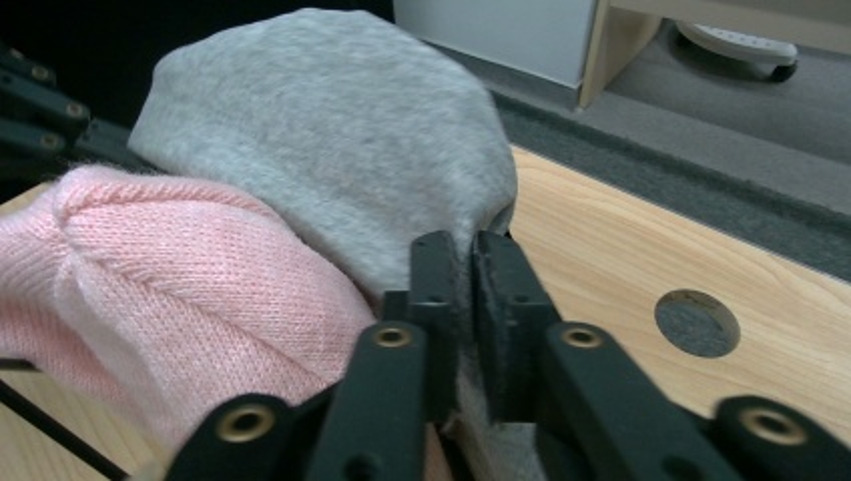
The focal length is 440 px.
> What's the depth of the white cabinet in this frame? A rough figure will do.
132 cm.
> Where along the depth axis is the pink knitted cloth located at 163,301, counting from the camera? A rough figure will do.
9 cm.
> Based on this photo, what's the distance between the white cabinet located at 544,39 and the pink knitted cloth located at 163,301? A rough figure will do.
144 cm.
